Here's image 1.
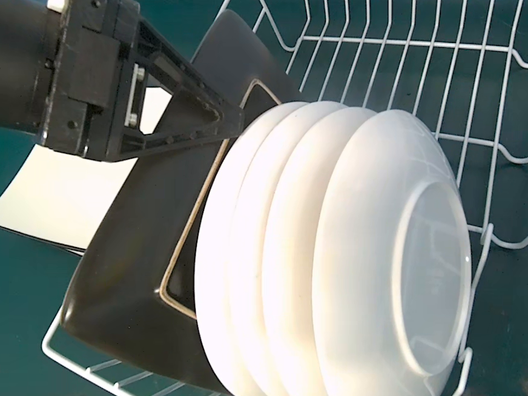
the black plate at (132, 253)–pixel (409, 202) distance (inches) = 6
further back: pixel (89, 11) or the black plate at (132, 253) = black plate at (132, 253)
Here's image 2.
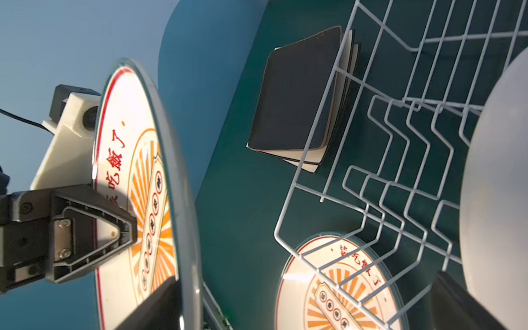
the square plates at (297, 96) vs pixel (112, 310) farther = square plates at (297, 96)
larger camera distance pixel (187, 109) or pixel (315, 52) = pixel (187, 109)
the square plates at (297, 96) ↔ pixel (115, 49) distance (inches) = 18
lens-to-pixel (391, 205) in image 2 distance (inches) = 13
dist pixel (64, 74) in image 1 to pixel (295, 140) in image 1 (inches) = 5
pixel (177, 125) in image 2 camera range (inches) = 30
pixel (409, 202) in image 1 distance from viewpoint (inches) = 9
